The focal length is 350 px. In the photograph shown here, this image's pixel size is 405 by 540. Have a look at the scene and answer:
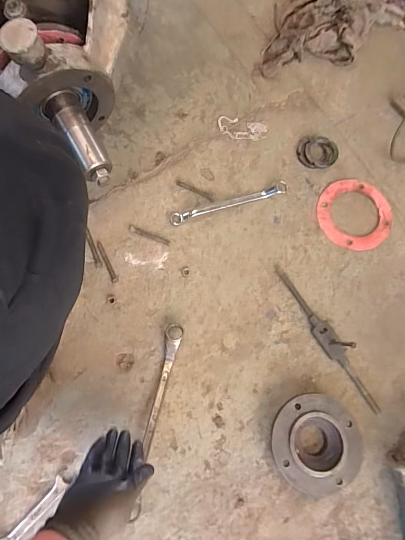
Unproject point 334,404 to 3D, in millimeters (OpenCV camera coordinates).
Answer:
(227, 232, 655)

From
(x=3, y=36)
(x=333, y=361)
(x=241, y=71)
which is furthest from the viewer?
(x=241, y=71)

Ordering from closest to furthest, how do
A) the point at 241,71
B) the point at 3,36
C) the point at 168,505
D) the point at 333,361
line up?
the point at 3,36, the point at 168,505, the point at 333,361, the point at 241,71

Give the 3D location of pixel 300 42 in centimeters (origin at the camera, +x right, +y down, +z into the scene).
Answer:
(21.8, -50.9, 77.4)

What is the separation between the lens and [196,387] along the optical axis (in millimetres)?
669

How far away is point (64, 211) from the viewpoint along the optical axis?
27.4cm

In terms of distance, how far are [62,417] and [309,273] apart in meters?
0.54

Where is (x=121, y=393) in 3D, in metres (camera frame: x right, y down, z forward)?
(-0.150, 0.223, 0.651)

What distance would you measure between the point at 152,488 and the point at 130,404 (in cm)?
14.2

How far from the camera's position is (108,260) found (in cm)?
68.2

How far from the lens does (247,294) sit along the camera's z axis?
0.70 m

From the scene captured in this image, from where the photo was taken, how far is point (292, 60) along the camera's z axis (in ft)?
2.64

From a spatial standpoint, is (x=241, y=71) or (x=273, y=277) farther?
(x=241, y=71)

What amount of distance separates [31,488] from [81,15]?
77.5cm

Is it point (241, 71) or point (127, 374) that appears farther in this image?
point (241, 71)

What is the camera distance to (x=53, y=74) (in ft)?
1.34

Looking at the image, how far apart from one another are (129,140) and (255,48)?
1.244ft

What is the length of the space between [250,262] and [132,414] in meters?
0.36

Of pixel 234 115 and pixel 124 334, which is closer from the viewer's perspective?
pixel 124 334

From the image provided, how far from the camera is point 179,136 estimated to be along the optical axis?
29.46 inches

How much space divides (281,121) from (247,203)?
8.32 inches

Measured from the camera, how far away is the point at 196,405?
66.2 cm

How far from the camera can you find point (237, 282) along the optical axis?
705 mm
